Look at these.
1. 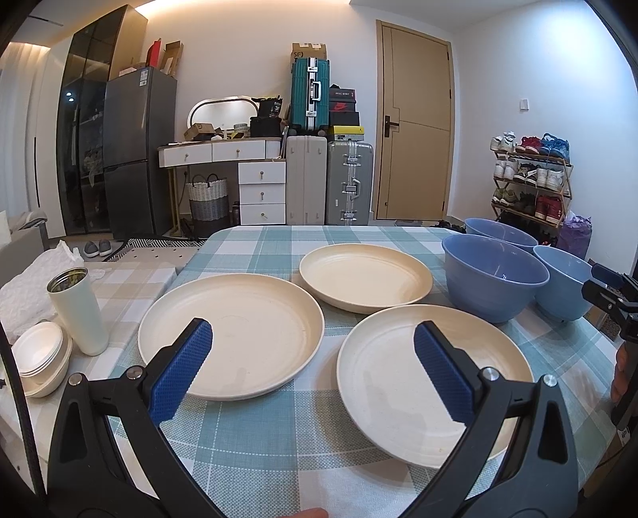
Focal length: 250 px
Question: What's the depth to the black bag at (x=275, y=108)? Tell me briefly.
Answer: Roughly 1.974 m from the viewpoint.

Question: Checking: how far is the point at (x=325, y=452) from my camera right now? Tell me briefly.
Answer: About 0.155 m from the camera.

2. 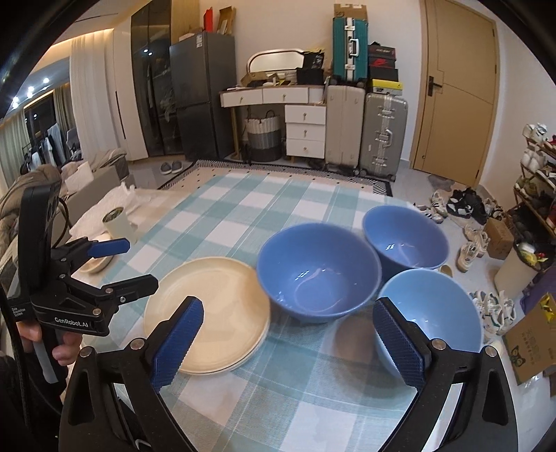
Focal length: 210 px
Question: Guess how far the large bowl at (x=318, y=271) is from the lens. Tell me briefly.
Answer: Estimated at 0.384 m.

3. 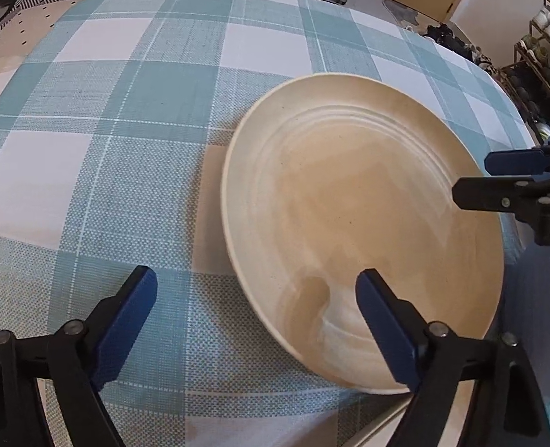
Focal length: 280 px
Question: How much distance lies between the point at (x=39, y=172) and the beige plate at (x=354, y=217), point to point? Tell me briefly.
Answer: Roughly 0.225 m.

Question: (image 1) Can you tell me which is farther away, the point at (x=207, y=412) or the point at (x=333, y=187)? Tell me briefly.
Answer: The point at (x=333, y=187), I'd say.

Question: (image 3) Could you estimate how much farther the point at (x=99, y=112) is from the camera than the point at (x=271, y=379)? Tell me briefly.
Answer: My estimate is 0.029 m.

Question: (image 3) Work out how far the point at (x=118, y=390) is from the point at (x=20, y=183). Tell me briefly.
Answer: I get 0.152 m.

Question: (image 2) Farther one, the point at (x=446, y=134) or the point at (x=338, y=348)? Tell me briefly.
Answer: That would be the point at (x=446, y=134).

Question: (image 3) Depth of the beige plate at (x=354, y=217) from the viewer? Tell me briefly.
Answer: About 0.189 m.

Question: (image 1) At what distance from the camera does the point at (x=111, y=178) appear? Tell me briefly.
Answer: 1.862 m.

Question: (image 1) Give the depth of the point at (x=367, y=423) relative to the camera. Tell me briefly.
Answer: It's about 0.171 m away.

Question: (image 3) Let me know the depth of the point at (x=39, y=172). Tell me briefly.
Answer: 0.142 m from the camera.

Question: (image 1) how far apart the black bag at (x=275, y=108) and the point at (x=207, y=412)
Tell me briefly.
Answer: About 2.323 m apart.

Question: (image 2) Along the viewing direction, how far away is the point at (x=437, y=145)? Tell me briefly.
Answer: The depth is 1.821 m.

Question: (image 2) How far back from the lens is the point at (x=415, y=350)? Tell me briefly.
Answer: About 0.064 m.

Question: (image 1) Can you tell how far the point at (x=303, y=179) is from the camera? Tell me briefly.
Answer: The point at (x=303, y=179) sits about 2.120 m away.

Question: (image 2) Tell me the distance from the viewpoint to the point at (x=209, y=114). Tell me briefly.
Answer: About 1.896 m.

